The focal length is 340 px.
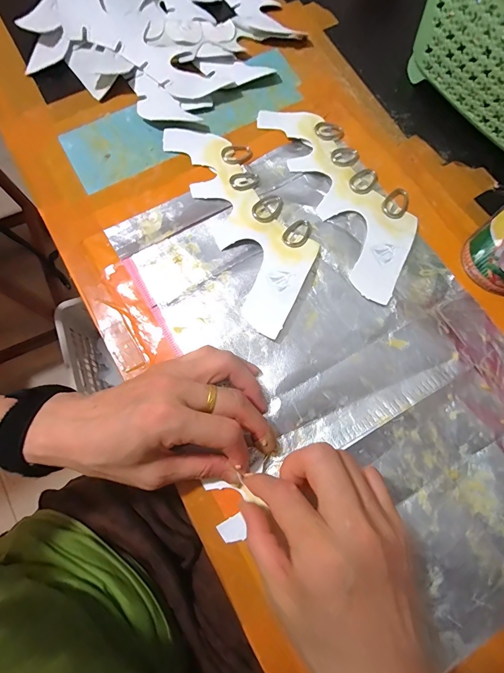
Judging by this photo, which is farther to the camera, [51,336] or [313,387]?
[51,336]

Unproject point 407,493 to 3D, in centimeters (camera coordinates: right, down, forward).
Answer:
(11.4, 11.5, 24.8)

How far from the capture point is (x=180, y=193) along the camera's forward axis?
0.31 m

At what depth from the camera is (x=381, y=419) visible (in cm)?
25.7

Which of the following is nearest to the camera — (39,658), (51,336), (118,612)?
(39,658)

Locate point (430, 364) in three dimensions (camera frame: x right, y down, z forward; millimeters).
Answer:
(142, 22, 271)

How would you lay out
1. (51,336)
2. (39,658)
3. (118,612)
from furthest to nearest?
(51,336) > (118,612) > (39,658)

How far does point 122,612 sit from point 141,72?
508mm

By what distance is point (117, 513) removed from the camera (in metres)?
0.38

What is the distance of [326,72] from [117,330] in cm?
33.4

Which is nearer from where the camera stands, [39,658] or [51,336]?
[39,658]

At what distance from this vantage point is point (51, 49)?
33.9 cm

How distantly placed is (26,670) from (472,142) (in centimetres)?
53.8

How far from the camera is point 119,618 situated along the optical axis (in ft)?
1.00

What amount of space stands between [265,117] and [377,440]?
309 mm

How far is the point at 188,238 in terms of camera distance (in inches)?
11.48

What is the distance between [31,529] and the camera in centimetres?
36.5

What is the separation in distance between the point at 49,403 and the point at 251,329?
15.4 centimetres

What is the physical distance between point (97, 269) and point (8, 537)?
0.31 m

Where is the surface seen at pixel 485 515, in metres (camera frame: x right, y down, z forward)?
(0.166, 0.128, 0.242)

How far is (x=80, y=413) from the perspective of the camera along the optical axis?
224 mm

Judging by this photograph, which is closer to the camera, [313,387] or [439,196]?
[313,387]

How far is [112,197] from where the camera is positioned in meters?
0.30
